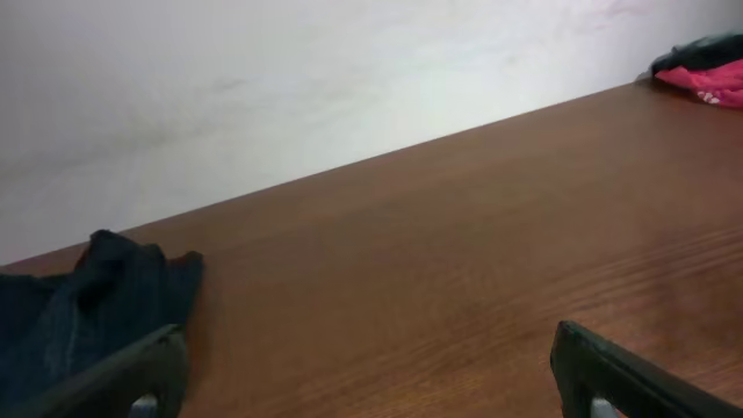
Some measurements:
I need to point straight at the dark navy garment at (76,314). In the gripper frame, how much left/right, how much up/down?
8.5 inches to the left, 4.5 inches down.
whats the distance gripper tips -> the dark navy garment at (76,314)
Around 11.0 inches.
